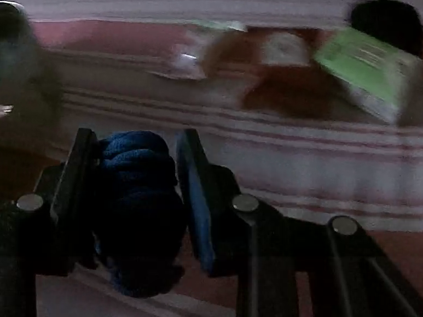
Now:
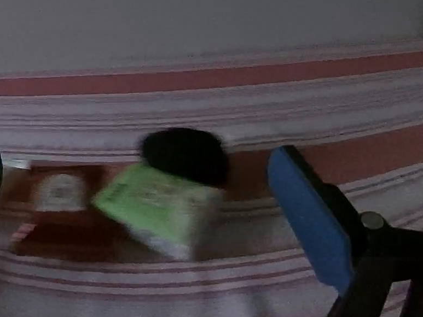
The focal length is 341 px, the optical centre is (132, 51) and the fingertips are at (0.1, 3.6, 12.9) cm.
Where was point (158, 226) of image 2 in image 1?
[374, 85]
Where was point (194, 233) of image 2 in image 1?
[404, 96]
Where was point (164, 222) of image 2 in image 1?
[379, 81]
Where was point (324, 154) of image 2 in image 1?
out of view
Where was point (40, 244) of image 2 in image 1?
[264, 99]
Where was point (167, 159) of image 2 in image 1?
[376, 25]
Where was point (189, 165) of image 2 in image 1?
[395, 34]
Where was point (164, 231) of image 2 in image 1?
[379, 90]
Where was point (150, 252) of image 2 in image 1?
[360, 113]
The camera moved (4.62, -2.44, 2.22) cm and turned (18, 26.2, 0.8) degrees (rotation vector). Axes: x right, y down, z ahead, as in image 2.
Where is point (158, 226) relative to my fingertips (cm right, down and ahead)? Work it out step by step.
In image 1: (374, 85)
Lens distortion: too large to triangulate
Depth by eye ≈ 18.0 cm
Right of the camera ≈ 1.5 cm
Down from the camera ≈ 10.2 cm
From the fingertips = (right, down, depth) - fingertips = (1.5, 10.2, 18.0) - (0.1, 3.6, 12.9) = (1.4, 6.6, 5.1) cm
Would closing now pinch that exact spot? no
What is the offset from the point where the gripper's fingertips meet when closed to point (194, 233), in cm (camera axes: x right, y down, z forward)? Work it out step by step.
In image 1: (404, 96)
Lens distortion: too large to triangulate
Depth by eye ≈ 18.0 cm
Right of the camera ≈ 3.7 cm
Down from the camera ≈ 10.9 cm
From the fingertips = (right, down, depth) - fingertips = (3.7, 10.9, 18.0) - (0.1, 3.6, 12.9) = (3.6, 7.3, 5.1) cm
Would closing now pinch that exact spot? no
